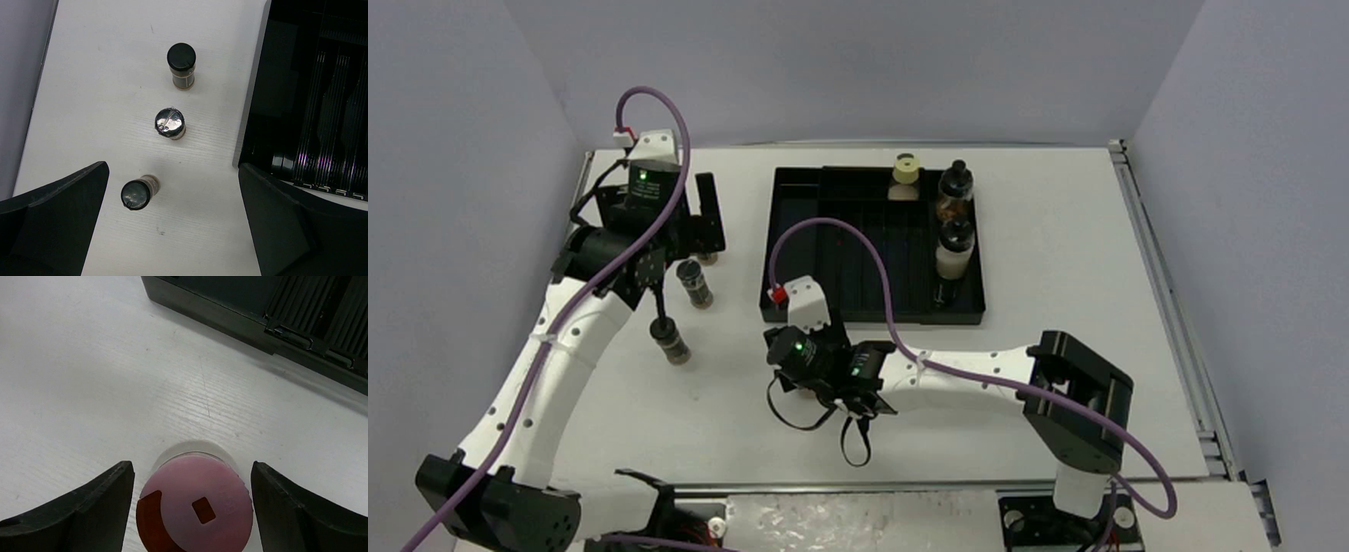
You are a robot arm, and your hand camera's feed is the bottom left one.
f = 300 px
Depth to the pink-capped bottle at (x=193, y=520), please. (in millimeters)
116 mm or so.

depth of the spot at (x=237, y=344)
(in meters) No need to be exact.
0.23 m or so.

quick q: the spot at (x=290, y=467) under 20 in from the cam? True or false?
True.

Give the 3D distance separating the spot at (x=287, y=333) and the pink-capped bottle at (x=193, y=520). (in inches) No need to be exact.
Somewhere around 5 in.

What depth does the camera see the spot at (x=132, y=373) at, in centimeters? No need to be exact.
Roughly 23 cm from the viewpoint.

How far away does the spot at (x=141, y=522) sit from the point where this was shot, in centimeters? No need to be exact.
Roughly 12 cm.

